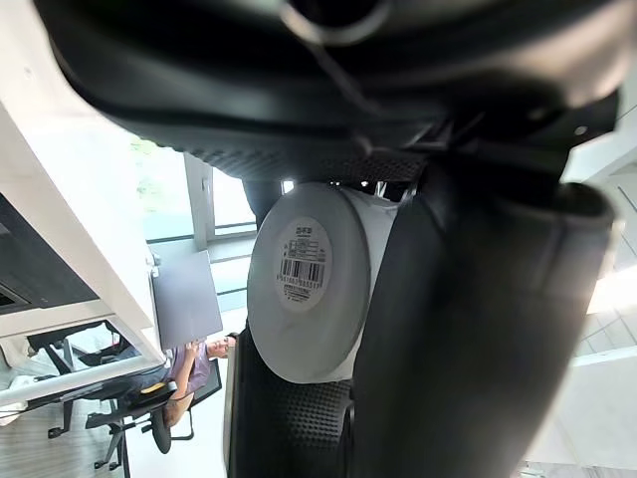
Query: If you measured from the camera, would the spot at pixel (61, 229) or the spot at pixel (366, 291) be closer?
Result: Looks like the spot at pixel (366, 291).
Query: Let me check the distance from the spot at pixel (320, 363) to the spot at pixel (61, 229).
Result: Best guess: 37.1 cm.
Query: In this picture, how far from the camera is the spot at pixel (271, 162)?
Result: Around 6.7 cm.
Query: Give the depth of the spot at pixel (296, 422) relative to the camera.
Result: I'd say 8.4 cm.
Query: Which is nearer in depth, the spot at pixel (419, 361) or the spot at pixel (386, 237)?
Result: It looks like the spot at pixel (419, 361) is nearer.
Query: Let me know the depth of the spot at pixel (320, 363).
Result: Roughly 7.2 cm from the viewpoint.
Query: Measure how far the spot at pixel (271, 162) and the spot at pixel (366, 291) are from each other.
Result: Around 3.7 cm, point to point.
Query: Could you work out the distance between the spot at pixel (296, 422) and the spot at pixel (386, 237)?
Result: Somewhere around 5.7 cm.
